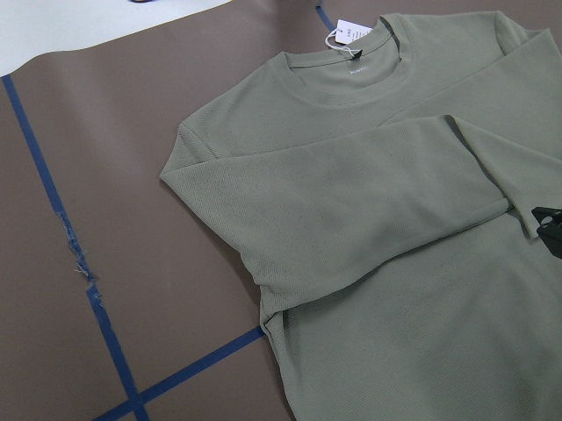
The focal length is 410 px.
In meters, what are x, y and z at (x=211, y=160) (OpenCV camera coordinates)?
(-0.078, -0.058, 0.451)

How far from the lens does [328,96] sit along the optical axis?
50.5cm

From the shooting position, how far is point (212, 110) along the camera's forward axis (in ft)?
1.572

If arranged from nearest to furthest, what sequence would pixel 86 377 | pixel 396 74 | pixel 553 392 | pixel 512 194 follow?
pixel 86 377 < pixel 553 392 < pixel 512 194 < pixel 396 74

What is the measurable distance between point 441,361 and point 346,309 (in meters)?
0.100

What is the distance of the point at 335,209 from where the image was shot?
0.438 metres

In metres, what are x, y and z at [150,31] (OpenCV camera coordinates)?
(-0.167, -0.232, 0.520)

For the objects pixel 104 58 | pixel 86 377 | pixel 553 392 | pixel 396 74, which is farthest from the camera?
pixel 396 74

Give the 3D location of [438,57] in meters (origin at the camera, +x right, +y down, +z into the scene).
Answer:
(0.211, -0.209, 0.549)

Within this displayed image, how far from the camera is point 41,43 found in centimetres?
62.9

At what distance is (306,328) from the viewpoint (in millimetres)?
388

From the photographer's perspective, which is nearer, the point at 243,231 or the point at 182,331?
the point at 182,331

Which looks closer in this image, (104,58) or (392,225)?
(392,225)

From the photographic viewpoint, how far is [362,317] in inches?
15.60

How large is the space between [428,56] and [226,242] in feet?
1.223

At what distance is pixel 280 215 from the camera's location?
43.0 centimetres

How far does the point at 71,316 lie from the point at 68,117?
0.225 meters

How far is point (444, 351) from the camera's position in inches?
15.32

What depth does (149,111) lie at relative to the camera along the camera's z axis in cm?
47.2

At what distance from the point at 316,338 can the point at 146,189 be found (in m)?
0.233

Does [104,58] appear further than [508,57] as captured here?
No

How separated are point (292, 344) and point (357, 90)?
0.318m

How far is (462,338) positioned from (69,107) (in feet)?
1.596
